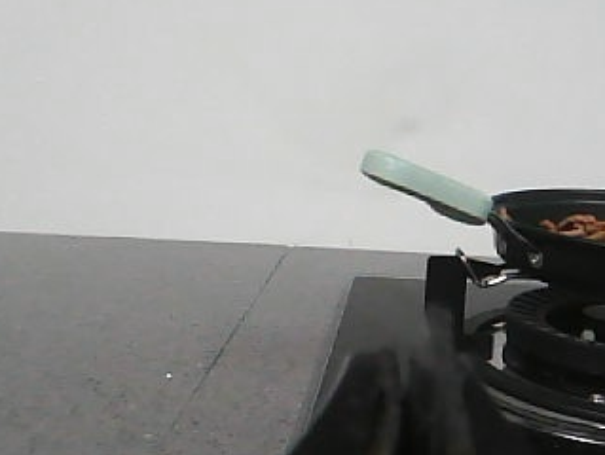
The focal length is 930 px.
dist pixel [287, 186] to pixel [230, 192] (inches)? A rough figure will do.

Approx. 2 in

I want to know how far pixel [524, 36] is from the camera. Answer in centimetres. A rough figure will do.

Approx. 70 cm

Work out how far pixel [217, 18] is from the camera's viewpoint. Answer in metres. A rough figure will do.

Approx. 0.73 m

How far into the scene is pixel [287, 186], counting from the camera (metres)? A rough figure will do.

Approx. 0.76 m

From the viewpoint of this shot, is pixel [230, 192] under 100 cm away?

Yes

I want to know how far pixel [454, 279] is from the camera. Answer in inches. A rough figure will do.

Approx. 18 in

